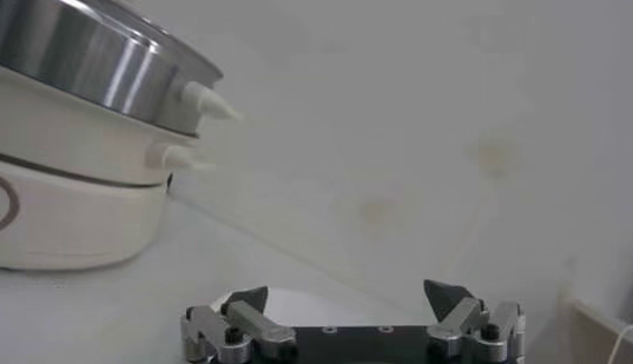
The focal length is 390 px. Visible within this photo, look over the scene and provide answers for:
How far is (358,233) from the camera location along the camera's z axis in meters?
0.70

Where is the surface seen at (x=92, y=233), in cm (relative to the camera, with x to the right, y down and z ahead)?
(-19.0, 4.4, 33.3)

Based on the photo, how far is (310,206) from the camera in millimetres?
704

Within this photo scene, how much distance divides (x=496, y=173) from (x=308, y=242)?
359 mm

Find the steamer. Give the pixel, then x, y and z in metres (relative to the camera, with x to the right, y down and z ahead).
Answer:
(68, 59), at (-0.170, -0.084, 0.276)

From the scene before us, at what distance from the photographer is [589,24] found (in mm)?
653

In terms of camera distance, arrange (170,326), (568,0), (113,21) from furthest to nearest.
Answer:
(568,0) > (170,326) > (113,21)

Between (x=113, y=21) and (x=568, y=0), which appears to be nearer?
(x=113, y=21)

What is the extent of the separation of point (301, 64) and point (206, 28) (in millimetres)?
185

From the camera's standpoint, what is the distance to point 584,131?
66.6 cm

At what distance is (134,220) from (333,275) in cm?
41.0

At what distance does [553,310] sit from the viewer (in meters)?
0.69

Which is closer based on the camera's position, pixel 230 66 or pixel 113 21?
pixel 113 21

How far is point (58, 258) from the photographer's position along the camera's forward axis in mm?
321

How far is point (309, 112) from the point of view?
2.280ft

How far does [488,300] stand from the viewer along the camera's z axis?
69.6 cm

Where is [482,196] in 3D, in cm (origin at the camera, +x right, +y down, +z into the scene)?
(29.8, 2.6, 68.4)

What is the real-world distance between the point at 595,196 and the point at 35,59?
804 millimetres
